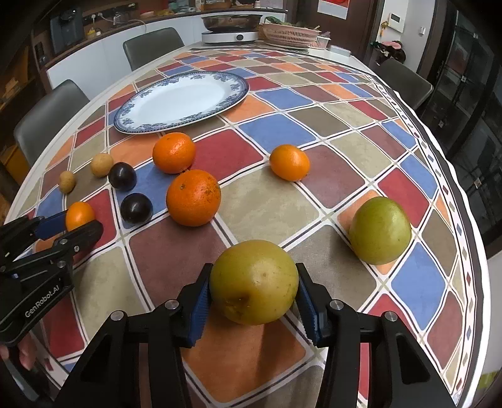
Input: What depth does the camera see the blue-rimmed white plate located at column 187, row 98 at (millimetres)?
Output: 246
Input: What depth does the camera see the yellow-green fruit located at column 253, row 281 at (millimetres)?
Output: 78
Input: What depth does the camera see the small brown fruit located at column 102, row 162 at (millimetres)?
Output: 152
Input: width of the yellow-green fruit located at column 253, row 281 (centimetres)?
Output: 4.2
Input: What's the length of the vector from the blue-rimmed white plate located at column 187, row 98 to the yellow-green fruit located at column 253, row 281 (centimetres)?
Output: 28.8
